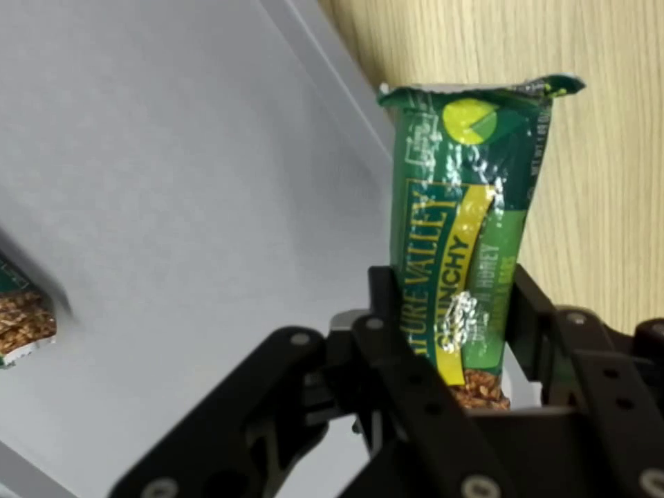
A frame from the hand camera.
Camera-to-green granola bar @ <464, 194> range in centimeters? -> 13.3
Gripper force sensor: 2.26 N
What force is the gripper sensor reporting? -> The gripper force sensor reports 2.26 N.
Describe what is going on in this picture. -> A black gripper is holding a wrapped snack bar over the edge of a grey tray or box. A similar wrapped item is partly visible at the left edge, lying on the grey surface. A light wood-grain surface shows at the upper right.
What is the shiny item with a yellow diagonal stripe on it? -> It is a packaged Nature Valley Crunchy granola bar.
Taking the spot at <554, 385> as the closer one, how much farther is the spot at <51, 189> in centimeters? -> 12.3
is the spot at <193, 339> closer than 20cm to the camera
(Y/N) -> N
